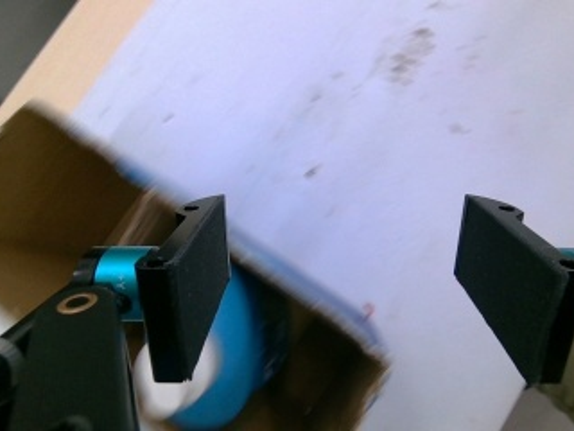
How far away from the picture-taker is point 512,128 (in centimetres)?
35.7

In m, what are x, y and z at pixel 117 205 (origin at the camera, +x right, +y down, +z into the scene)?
(-0.158, -0.009, 0.373)

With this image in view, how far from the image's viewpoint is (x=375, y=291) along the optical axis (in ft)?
1.140

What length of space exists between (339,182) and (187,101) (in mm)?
175

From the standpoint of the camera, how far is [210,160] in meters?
0.386

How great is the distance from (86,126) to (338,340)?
1.065 feet

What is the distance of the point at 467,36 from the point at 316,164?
200 mm

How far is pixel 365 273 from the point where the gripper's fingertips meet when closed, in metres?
0.252

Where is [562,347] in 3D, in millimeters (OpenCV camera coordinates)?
(55, 26, 74)

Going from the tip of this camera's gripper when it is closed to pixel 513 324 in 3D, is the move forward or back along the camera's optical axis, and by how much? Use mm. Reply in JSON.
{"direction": "back", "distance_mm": 27}

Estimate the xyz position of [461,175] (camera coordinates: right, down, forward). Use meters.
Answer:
(0.165, -0.038, 0.356)

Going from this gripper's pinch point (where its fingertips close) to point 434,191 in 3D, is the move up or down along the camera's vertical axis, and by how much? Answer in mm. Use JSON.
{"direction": "up", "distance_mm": 25}

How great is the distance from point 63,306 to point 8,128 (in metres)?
0.215

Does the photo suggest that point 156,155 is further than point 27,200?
Yes

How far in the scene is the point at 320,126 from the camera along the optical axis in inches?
14.96

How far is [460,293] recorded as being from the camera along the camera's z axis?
1.112ft

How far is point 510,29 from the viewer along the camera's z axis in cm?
37.4

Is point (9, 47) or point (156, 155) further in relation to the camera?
point (9, 47)

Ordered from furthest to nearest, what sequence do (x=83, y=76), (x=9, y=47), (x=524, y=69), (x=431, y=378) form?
(x=9, y=47), (x=83, y=76), (x=524, y=69), (x=431, y=378)

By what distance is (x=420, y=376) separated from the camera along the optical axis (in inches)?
13.03

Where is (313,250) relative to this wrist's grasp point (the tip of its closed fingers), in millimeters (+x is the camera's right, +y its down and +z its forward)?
(8, 30, 249)

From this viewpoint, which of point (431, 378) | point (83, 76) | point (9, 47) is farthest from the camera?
point (9, 47)

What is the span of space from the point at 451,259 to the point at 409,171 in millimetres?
90

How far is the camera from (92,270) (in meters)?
0.083

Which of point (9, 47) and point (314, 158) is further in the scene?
point (9, 47)

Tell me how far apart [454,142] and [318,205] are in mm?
143

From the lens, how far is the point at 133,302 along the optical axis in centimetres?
8.1
